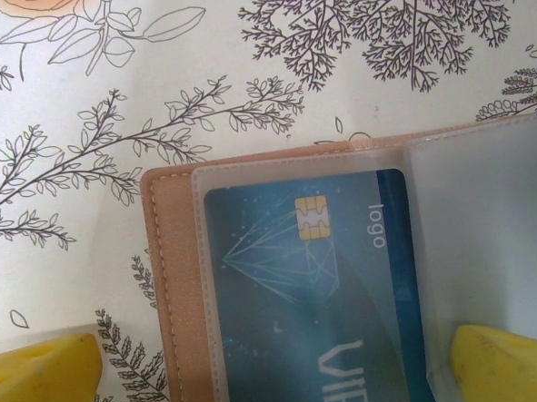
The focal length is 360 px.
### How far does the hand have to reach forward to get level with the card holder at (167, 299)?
Approx. 1.0 centimeters.

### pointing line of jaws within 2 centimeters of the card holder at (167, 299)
No.

